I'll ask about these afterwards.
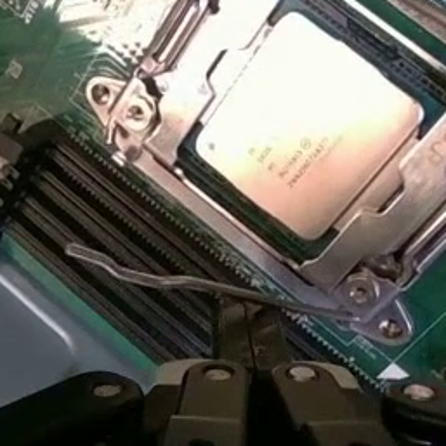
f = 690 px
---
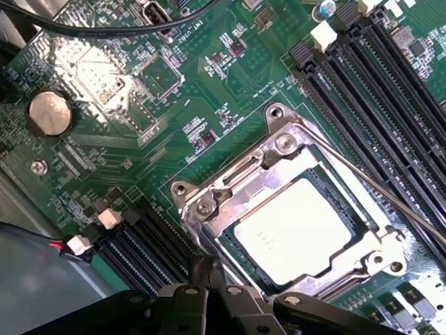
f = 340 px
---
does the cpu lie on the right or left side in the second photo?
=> Right.
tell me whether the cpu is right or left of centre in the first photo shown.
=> Right.
